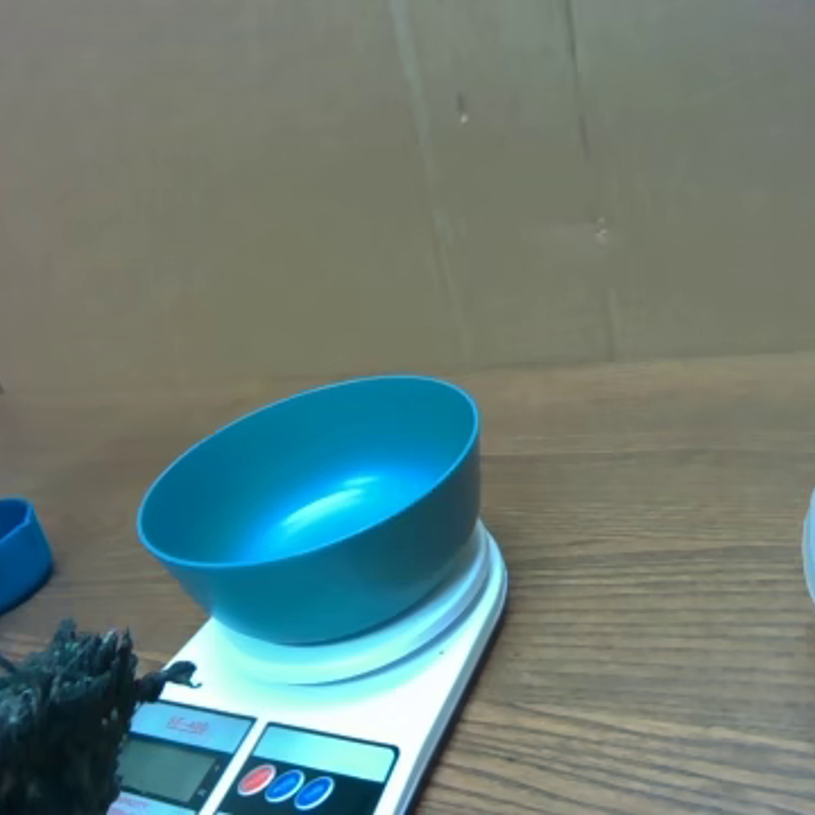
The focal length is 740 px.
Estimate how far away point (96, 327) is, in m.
0.834
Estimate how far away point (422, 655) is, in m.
0.329
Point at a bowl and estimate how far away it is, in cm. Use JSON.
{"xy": [306, 519], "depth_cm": 42.2}
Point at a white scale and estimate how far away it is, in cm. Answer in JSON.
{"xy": [306, 727], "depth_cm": 30.9}
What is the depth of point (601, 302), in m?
0.628
